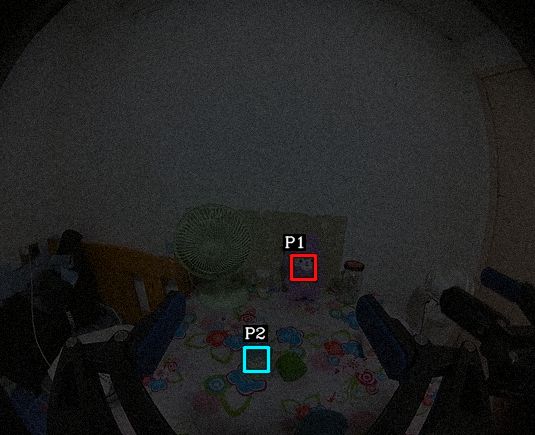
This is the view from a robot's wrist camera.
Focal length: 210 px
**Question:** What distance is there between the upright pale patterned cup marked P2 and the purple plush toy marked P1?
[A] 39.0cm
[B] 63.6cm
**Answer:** A

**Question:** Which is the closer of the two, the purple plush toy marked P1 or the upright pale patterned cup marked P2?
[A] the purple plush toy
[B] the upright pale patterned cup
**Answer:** B

